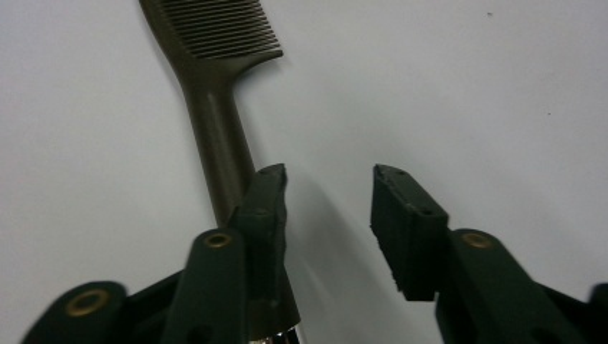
The camera sees the surface at (462,115) at a depth of 142 mm.
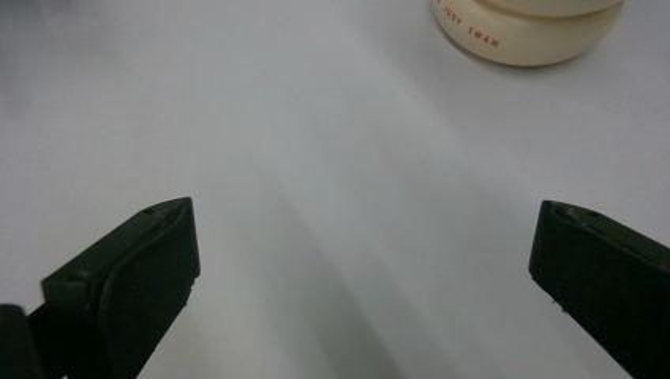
The camera sees the surface at (280,296) at a depth of 153 mm.
